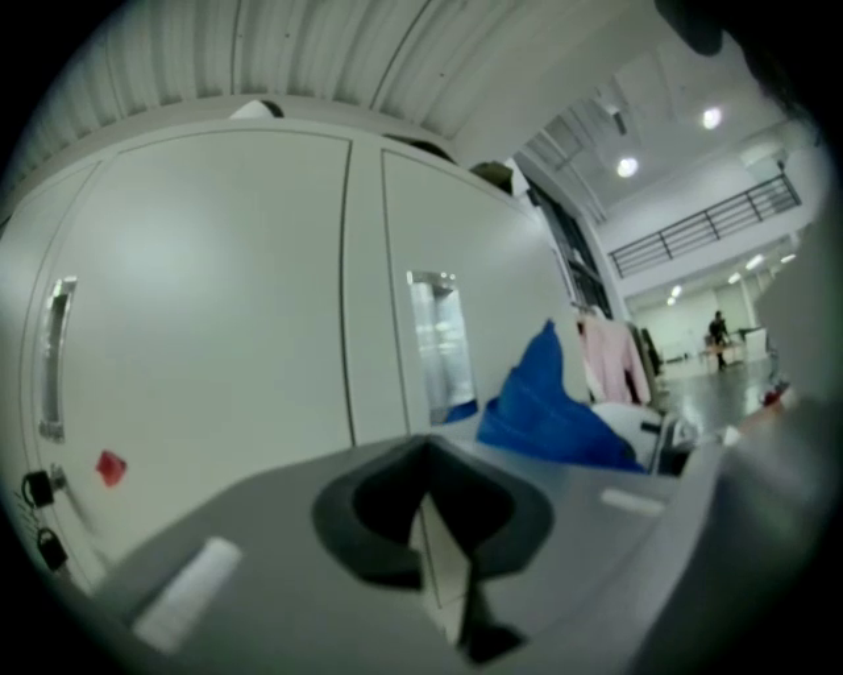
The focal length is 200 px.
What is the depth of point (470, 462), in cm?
7.3
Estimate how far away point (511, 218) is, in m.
0.237
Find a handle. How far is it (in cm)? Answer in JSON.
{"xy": [435, 342], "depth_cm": 13.3}
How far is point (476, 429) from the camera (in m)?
0.134
